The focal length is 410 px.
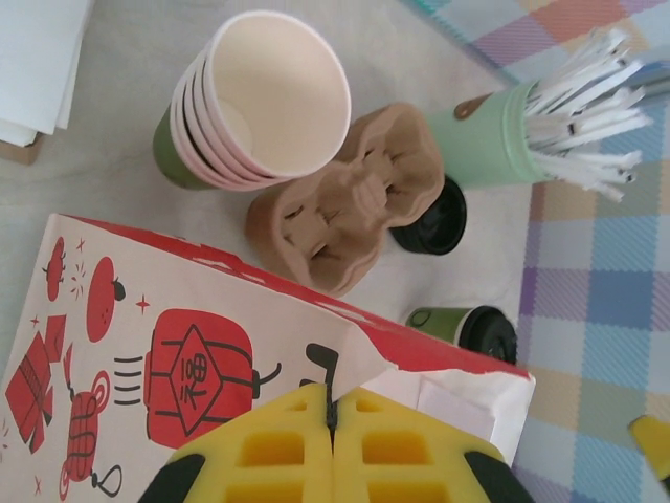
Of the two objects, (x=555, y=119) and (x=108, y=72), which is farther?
(x=555, y=119)

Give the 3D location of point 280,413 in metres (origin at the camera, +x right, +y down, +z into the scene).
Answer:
(-0.009, 0.029, 0.075)

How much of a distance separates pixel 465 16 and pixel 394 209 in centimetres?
35.5

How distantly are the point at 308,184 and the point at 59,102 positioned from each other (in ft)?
0.57

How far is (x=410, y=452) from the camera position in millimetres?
70

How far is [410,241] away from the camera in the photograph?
0.47 meters

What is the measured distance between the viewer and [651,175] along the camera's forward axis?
0.64 meters

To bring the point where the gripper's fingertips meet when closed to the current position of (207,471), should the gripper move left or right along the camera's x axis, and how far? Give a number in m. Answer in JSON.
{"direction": "left", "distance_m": 0.018}

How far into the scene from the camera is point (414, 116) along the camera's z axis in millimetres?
404

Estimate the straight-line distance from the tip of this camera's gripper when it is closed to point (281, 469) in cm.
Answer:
3.6

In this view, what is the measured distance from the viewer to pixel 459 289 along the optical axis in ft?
1.93

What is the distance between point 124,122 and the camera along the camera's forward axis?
1.079ft

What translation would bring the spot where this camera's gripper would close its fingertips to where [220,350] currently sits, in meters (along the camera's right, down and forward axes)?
(-0.033, -0.006, 0.030)

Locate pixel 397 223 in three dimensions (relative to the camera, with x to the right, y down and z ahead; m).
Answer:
(0.065, -0.028, 0.393)

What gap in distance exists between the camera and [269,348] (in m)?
0.11

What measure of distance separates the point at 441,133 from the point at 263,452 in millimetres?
462

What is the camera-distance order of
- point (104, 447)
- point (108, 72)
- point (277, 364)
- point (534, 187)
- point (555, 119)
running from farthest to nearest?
point (534, 187) → point (555, 119) → point (108, 72) → point (104, 447) → point (277, 364)

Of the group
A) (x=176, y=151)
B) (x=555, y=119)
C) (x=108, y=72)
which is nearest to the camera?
(x=176, y=151)

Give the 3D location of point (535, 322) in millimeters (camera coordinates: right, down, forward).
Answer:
(372, 125, 737)

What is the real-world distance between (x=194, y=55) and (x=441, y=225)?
32.5cm

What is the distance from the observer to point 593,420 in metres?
0.64

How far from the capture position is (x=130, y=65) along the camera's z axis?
1.085 ft

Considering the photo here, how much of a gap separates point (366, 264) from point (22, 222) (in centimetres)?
26.5

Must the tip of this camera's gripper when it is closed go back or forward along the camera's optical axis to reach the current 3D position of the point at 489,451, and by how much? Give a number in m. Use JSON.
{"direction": "back", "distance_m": 0.031}

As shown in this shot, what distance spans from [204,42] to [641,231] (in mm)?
676

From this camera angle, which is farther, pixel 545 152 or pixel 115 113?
pixel 545 152

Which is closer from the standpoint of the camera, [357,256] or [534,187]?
[357,256]
